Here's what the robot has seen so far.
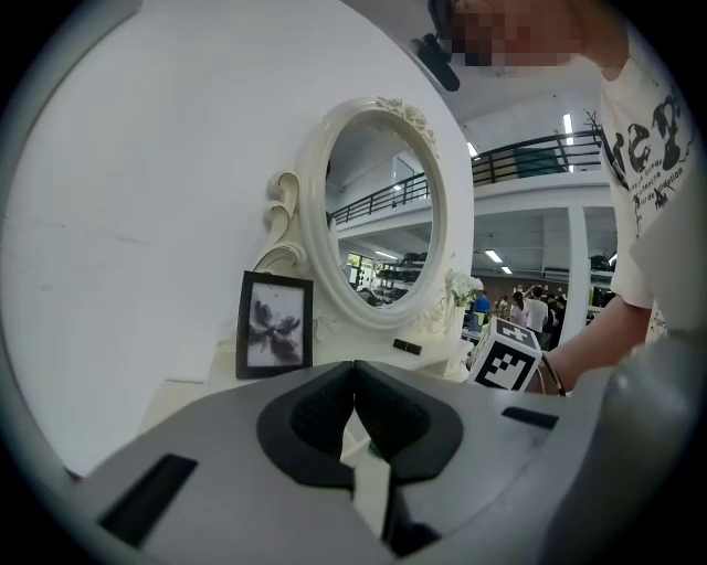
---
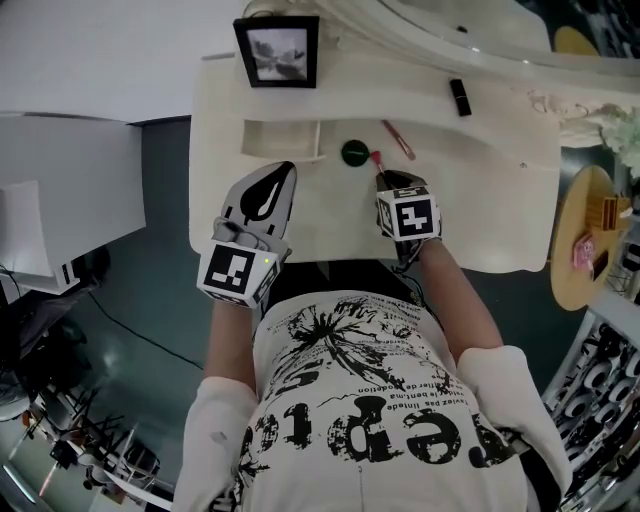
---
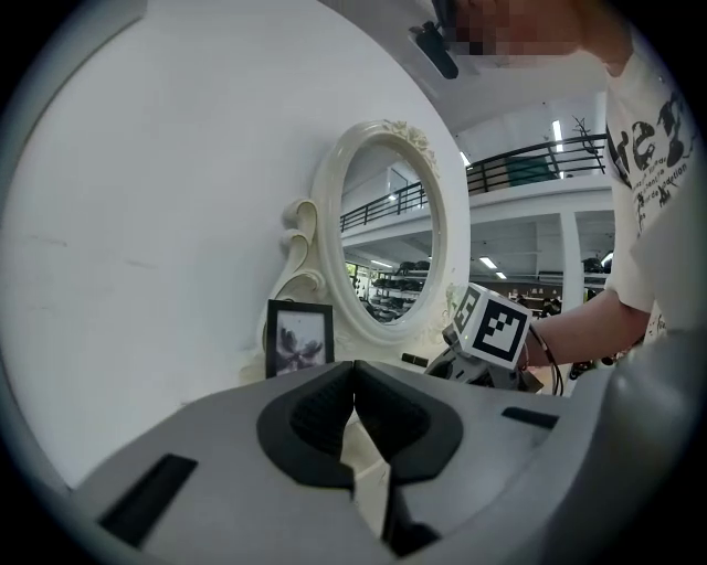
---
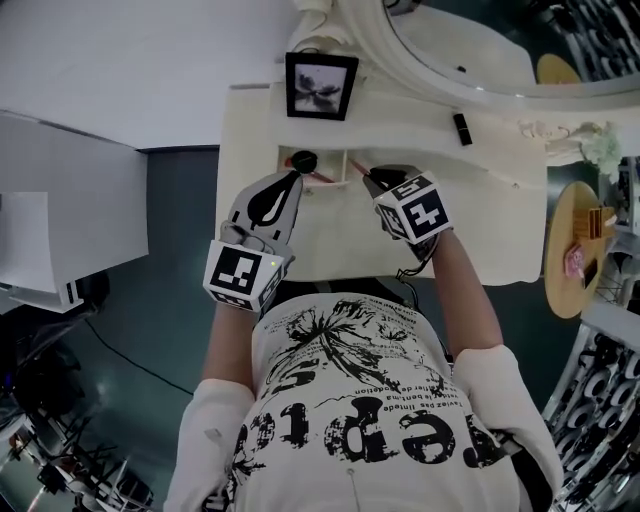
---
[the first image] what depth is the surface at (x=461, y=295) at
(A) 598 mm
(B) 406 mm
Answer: A
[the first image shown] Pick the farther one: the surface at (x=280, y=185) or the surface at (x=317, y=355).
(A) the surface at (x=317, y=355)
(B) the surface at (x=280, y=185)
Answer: A
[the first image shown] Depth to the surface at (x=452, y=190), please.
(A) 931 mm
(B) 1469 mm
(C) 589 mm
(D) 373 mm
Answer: C
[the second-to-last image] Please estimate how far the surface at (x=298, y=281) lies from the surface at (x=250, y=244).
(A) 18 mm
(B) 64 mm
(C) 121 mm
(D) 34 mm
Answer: C
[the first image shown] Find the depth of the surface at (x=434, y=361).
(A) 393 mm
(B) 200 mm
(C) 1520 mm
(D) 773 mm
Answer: A
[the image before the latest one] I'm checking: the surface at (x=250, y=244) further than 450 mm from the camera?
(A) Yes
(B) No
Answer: B
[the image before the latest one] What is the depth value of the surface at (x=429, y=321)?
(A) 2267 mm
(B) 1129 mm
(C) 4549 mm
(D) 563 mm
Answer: D
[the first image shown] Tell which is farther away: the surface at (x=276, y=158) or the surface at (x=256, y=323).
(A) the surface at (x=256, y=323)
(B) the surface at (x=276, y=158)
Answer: B
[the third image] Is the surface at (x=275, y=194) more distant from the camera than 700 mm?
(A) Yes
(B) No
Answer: B
